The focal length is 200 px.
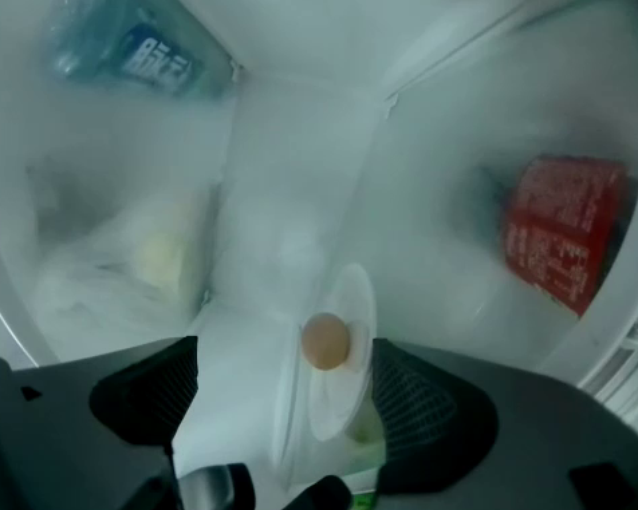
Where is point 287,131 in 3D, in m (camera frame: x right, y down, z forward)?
(-0.037, -0.166, 0.244)

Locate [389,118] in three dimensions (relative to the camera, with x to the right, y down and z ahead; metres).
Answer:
(0.092, -0.165, 0.221)

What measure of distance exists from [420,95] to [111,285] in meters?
0.406

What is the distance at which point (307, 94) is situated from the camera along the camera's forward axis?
0.728 ft

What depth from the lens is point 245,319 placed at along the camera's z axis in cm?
35.4

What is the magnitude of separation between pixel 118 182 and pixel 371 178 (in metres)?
0.349

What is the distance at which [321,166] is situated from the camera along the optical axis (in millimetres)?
268

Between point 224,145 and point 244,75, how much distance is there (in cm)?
9.9

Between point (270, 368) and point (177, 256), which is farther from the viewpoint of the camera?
point (270, 368)

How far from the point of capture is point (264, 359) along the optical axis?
300mm

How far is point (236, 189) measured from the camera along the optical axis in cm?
27.4

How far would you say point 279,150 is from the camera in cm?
25.4

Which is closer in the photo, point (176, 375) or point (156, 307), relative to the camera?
point (176, 375)

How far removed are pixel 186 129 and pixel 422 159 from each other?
24.6 cm

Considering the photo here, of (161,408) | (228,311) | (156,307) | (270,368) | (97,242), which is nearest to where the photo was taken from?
(161,408)

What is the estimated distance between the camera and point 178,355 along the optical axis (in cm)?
6.1

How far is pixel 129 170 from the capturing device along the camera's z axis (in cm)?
18.9
